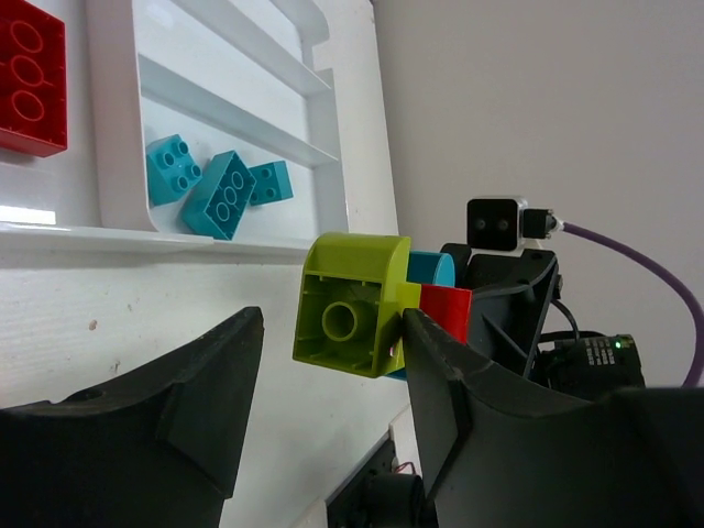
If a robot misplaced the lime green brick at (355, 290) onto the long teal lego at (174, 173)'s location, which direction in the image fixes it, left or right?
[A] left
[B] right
B
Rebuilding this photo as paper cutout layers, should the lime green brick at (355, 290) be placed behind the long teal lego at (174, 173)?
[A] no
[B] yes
A
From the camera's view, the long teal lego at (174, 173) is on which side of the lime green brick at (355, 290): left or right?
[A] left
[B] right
A
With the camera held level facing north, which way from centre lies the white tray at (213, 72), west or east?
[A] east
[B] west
B
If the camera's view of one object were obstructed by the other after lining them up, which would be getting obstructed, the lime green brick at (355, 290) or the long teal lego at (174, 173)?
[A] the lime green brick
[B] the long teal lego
B
